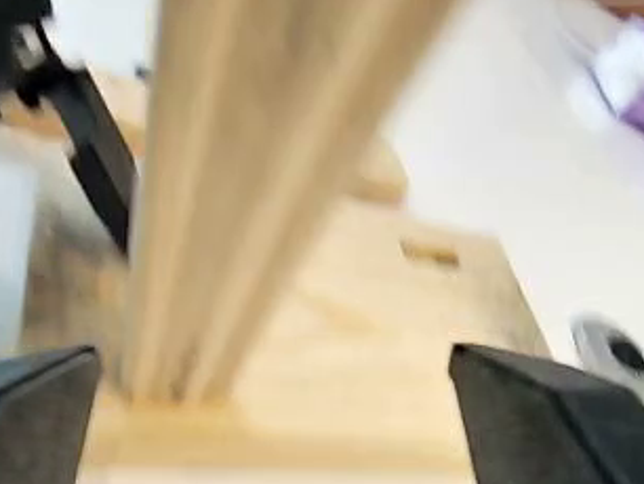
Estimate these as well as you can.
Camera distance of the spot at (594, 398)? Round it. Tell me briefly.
7cm.
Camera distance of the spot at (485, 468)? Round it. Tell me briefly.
9cm.
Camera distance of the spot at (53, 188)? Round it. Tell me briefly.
28cm.
